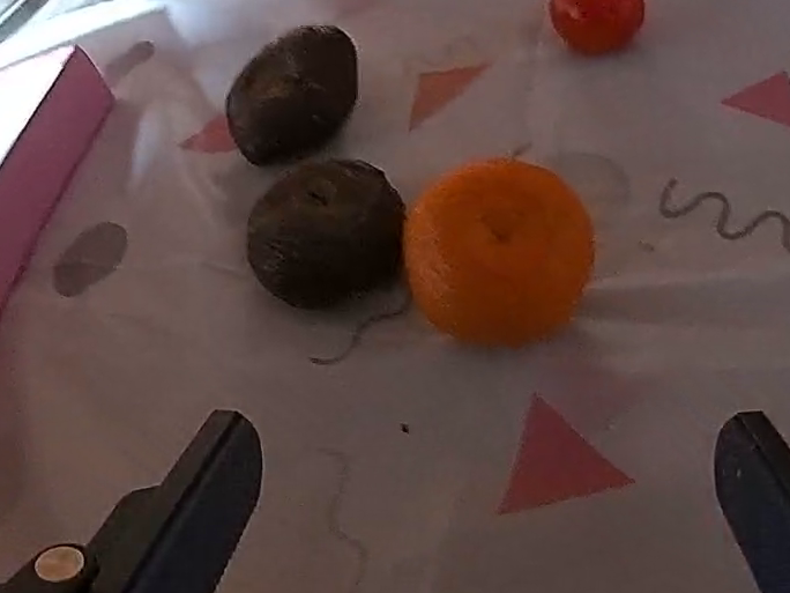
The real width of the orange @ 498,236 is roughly forty millimetres.
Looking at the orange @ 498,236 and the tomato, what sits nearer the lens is the orange.
